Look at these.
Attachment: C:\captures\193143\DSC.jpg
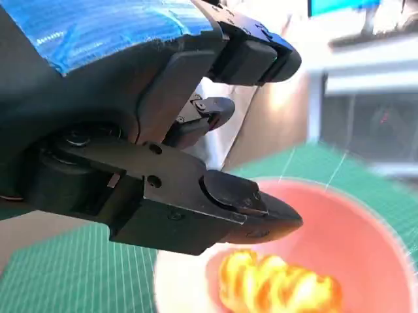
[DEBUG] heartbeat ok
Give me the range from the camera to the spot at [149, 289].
30.7 cm

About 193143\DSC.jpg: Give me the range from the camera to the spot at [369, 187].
37.6 cm

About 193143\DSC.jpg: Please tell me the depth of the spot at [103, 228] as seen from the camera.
41.7 cm

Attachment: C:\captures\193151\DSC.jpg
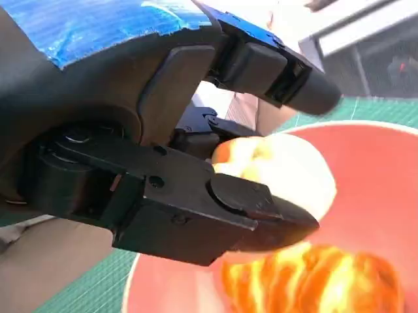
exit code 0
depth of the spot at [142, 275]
16.5 cm

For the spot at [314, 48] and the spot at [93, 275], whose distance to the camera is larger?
the spot at [314, 48]

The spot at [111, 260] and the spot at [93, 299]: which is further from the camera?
the spot at [111, 260]

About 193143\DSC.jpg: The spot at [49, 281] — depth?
34.6 cm

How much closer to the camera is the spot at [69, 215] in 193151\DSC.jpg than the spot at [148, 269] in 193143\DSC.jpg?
26.6 cm

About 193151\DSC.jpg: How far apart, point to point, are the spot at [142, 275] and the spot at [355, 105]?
36.5 cm

